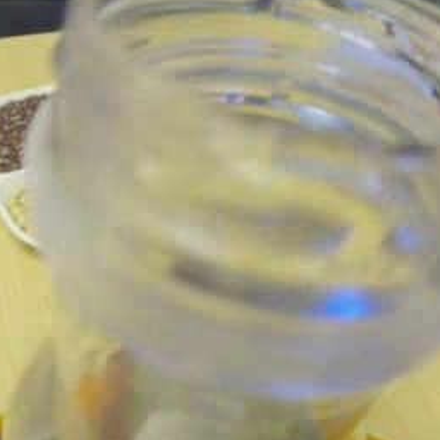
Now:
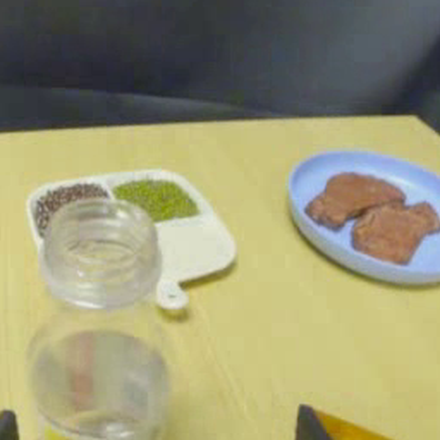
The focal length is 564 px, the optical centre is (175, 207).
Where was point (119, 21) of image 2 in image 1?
out of view
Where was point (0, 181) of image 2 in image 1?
out of view
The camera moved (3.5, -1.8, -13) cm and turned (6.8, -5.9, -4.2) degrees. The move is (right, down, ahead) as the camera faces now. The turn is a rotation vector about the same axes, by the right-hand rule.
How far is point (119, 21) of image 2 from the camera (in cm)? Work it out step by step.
Match in image 1: out of view, so can't triangulate
Depth by eye ≈ 69.1 cm
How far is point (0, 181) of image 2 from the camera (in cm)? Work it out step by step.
Match in image 1: out of view, so can't triangulate
Depth by eye ≈ 50.9 cm
